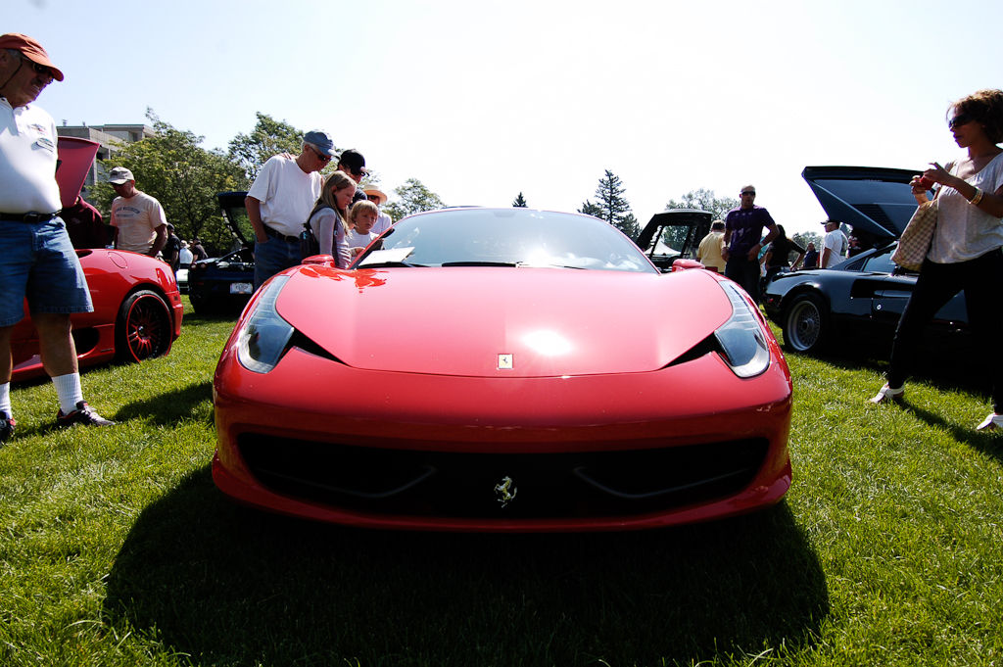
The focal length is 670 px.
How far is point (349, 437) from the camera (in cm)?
190.5
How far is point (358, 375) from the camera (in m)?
2.003
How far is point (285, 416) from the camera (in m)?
1.952
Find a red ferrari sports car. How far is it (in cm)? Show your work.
Location: (501, 384)
Edges: (216, 380), (790, 388)
Apparent size = sqrt((790 - 216)**2 + (388 - 380)**2) = 574 px
Actual size ~ 176.2 cm
Distance from the camera = focal length * actual size / apparent size = 670 * 176.2 / 574 = 205.7 cm
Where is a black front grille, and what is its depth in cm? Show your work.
Location: (488, 469)
Edges: (251, 469), (752, 477)
Apparent size = sqrt((752 - 251)**2 + (477 - 469)**2) = 501 px
Actual size ~ 148.9 cm
Distance from the camera = focal length * actual size / apparent size = 670 * 148.9 / 501 = 199.1 cm
